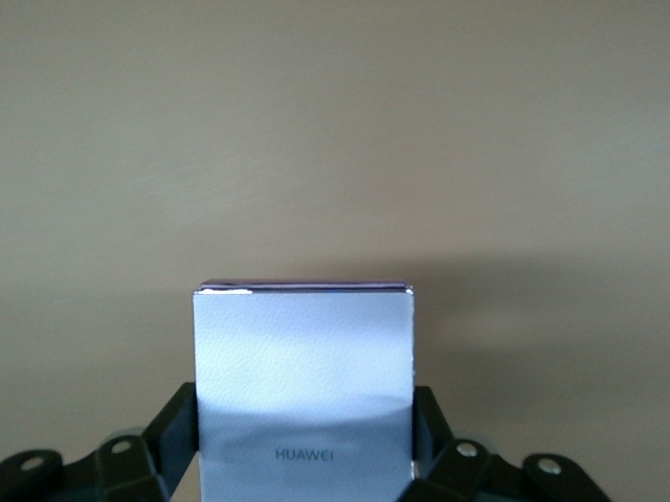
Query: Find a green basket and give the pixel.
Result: No green basket visible
